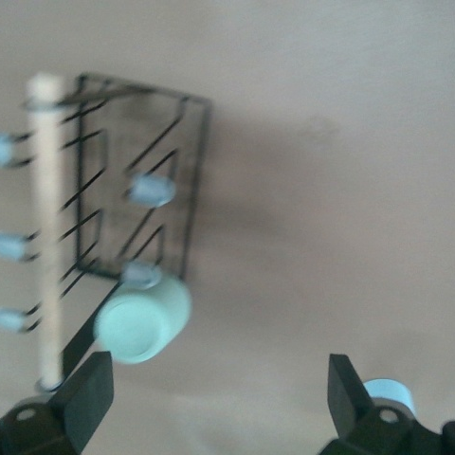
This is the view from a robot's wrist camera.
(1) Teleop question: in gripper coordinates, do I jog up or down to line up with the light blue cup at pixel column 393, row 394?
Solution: down
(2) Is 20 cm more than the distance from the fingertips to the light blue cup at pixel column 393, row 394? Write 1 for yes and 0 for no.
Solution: 0
